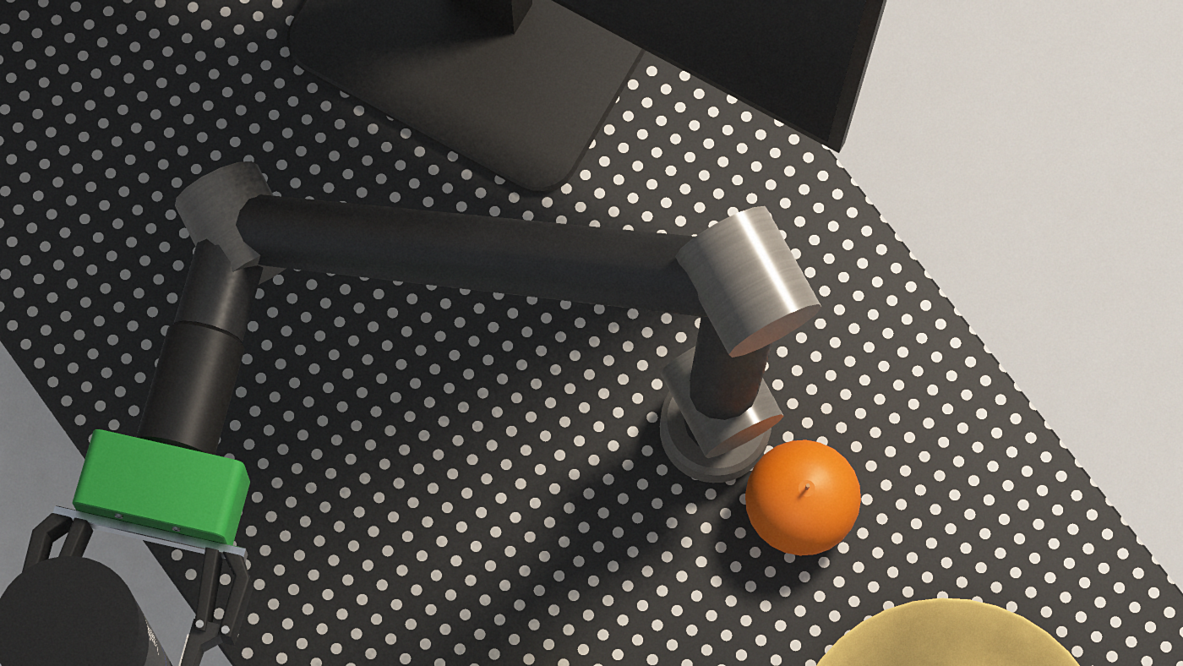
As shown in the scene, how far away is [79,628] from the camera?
1.472m

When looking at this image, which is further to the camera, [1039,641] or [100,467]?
[1039,641]

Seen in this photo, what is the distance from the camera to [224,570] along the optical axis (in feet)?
6.083

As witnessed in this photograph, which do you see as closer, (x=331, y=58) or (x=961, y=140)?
(x=331, y=58)

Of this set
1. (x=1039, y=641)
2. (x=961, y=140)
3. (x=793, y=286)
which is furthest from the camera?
(x=961, y=140)

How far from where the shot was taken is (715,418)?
1.739 metres

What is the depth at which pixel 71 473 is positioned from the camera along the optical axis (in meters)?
2.554

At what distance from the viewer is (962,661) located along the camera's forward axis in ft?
6.017

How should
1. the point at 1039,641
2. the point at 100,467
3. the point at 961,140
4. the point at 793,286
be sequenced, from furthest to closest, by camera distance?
the point at 961,140 → the point at 1039,641 → the point at 100,467 → the point at 793,286

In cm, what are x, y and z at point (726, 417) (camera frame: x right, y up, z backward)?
(8.2, -5.2, -173.1)

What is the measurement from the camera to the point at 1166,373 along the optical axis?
2574 millimetres

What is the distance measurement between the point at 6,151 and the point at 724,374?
1.899 ft

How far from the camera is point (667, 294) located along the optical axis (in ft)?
4.922

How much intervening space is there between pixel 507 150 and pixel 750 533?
12.01 inches

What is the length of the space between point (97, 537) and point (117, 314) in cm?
68.8

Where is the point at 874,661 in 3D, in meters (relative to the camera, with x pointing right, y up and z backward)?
(0.182, -0.212, -1.829)

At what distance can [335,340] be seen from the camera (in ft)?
6.199

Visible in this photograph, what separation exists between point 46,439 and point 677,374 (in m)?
0.979

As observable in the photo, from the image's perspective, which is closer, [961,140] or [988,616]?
[988,616]

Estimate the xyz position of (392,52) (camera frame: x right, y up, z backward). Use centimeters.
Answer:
(-13.5, 19.0, -192.5)

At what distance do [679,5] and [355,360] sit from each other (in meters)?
0.370

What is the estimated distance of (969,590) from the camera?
185.1 cm

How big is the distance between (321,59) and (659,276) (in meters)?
0.502
